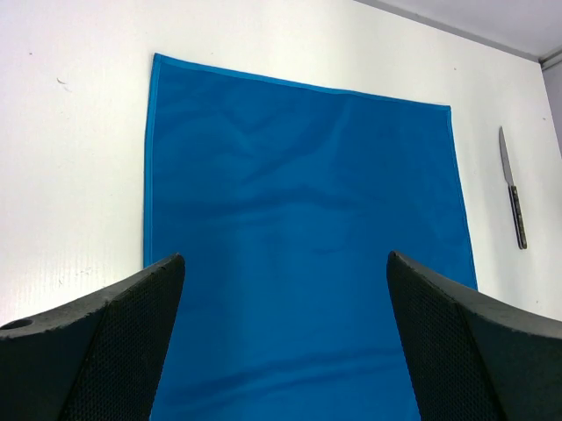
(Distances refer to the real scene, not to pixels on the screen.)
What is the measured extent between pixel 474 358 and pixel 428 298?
2.6 centimetres

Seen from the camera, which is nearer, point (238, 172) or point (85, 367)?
point (85, 367)

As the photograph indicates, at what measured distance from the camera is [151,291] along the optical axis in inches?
4.44

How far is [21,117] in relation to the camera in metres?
0.335

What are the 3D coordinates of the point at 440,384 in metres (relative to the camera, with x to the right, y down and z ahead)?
(0.044, 0.049, 0.096)

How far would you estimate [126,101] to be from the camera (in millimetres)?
380

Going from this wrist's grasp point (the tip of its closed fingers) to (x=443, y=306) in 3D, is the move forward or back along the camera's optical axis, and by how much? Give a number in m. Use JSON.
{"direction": "back", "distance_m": 0.056}

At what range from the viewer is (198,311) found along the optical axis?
364mm

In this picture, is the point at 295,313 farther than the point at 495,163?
No

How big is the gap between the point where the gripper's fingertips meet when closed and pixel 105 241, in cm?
26.3

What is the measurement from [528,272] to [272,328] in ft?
1.624

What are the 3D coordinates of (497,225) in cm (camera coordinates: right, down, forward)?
(36.9, 2.3, 59.5)

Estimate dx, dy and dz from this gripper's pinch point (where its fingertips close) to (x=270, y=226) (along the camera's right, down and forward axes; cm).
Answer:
(-1.6, -0.1, 26.9)

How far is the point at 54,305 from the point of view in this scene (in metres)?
0.314

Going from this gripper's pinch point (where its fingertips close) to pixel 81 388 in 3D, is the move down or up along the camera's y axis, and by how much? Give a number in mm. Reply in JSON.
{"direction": "down", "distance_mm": 20}

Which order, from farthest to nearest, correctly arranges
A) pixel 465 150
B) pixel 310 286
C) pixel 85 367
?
pixel 465 150 > pixel 310 286 > pixel 85 367

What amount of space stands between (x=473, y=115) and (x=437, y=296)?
647 millimetres

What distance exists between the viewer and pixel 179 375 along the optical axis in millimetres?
345

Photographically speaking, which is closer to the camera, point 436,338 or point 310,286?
point 436,338

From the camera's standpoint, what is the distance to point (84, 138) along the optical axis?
0.354 meters

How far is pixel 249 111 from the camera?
436mm

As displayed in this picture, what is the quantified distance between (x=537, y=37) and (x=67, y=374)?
38.50 inches

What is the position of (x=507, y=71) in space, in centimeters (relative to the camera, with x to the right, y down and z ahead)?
(46.4, -29.4, 71.0)

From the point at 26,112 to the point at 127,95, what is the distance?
0.319 ft

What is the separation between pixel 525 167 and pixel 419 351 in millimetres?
712

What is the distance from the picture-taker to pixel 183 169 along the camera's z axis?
390mm

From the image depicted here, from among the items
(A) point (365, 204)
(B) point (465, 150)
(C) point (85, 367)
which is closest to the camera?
(C) point (85, 367)
